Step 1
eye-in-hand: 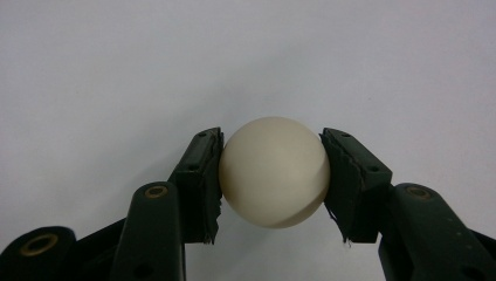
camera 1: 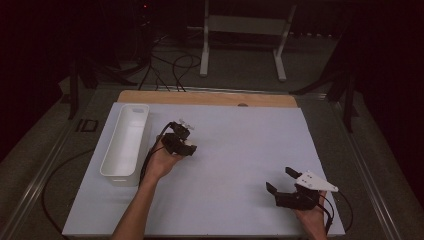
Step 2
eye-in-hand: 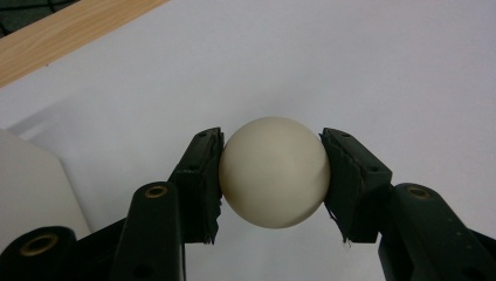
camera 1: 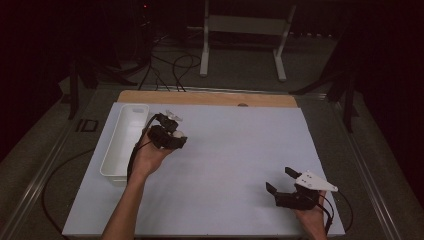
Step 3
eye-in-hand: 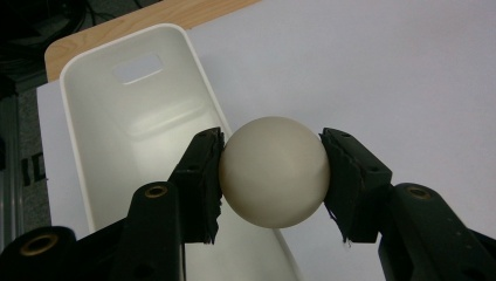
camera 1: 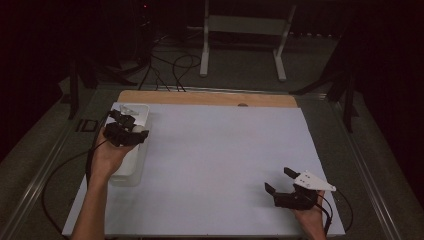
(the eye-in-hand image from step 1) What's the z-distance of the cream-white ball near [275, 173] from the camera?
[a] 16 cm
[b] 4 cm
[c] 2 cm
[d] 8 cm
d
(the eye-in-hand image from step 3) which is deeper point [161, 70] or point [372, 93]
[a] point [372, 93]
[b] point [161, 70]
a
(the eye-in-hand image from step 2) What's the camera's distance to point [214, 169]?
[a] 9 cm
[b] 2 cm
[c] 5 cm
a
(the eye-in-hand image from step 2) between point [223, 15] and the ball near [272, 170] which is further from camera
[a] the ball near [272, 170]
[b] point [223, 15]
b
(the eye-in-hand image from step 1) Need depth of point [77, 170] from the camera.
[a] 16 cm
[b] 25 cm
a
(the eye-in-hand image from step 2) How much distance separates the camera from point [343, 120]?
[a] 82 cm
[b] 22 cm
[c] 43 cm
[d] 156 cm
b
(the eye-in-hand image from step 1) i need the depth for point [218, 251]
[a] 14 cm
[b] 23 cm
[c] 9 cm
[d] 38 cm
a
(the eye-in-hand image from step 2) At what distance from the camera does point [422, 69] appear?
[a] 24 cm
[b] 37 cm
a
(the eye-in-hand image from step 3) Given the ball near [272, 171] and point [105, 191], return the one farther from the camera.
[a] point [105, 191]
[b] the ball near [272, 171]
a
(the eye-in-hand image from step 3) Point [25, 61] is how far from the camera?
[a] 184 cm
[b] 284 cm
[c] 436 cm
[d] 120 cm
d
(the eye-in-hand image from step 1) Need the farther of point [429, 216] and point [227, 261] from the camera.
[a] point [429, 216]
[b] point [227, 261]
b
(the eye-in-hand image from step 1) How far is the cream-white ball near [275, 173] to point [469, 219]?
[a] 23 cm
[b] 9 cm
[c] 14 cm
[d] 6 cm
c
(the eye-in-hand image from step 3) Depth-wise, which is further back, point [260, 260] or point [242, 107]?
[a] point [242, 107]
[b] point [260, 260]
a
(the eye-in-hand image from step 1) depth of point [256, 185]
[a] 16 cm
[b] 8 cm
b
